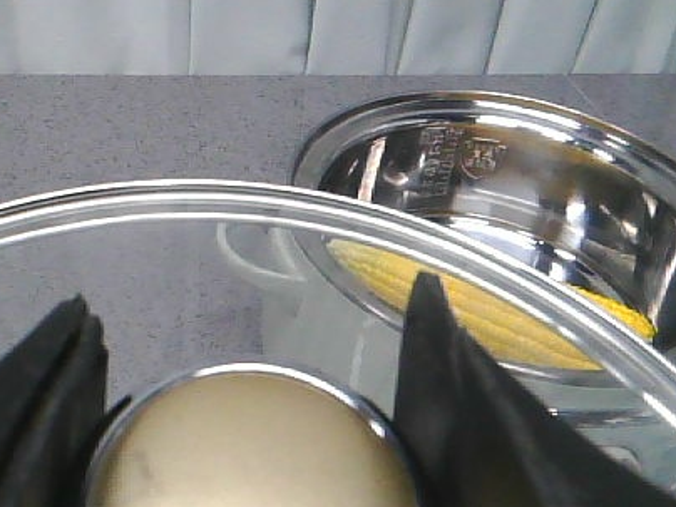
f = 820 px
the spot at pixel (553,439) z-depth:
9.0 cm.
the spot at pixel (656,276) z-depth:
45.4 cm.
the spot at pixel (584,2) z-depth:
82.2 cm.
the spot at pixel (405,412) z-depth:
12.5 cm.
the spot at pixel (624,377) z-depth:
17.9 cm.
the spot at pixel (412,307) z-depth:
13.0 cm.
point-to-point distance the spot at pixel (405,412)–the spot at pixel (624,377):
7.3 cm.
